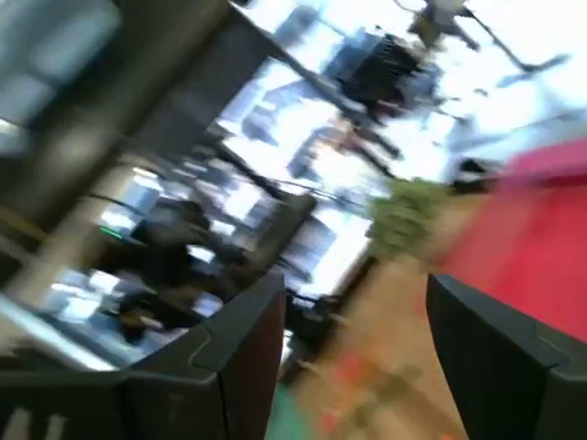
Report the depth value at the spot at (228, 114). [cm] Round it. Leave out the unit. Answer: 305
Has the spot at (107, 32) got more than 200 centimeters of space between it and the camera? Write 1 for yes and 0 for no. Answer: 1
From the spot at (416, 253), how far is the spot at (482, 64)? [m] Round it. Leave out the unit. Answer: 3.34
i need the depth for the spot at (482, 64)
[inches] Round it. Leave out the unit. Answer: 130
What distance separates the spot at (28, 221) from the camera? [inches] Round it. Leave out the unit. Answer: 113
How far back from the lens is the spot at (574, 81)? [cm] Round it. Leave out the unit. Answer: 233
